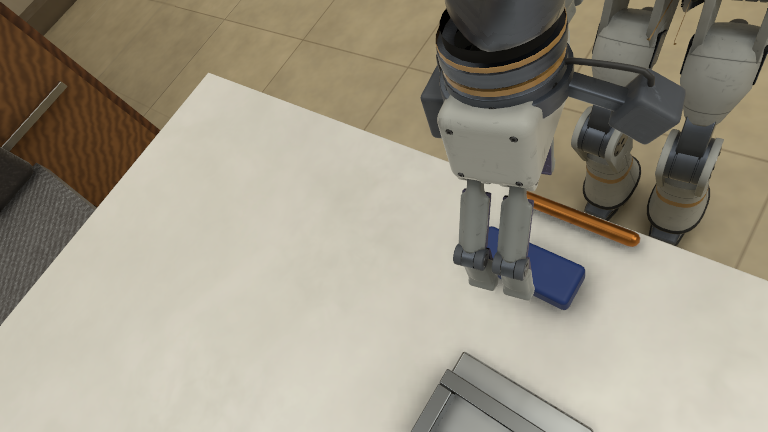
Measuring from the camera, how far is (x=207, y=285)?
0.723 metres

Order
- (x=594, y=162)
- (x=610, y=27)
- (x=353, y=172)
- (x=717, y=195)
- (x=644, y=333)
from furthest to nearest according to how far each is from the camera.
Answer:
(x=717, y=195), (x=594, y=162), (x=610, y=27), (x=353, y=172), (x=644, y=333)

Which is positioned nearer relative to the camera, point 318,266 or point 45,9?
point 318,266

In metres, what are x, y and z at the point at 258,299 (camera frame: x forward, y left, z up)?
(0.678, 0.179, -0.119)

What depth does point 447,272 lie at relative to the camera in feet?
1.952

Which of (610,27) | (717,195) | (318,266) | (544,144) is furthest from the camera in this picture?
(717,195)

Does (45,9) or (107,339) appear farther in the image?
(45,9)

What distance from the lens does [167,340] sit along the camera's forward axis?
0.703 meters

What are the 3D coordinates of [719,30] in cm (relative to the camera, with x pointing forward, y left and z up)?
(75.2, -53.2, 29.4)

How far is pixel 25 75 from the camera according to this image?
1517 millimetres

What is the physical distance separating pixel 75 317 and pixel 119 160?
1238mm

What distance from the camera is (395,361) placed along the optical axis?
567mm

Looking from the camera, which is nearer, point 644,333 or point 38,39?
point 644,333

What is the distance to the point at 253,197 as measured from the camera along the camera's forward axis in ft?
2.535

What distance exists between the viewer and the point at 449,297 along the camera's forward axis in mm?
579

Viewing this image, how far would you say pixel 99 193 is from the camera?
1838mm

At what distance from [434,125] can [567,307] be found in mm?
321

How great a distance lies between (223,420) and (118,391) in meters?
0.198

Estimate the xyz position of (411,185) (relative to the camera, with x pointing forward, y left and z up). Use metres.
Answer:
(0.674, -0.039, 0.043)

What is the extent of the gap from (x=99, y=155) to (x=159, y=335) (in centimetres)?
136.1

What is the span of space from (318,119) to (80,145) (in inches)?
53.32

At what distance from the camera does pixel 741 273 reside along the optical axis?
0.482 meters

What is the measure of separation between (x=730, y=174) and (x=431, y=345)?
111.8 centimetres
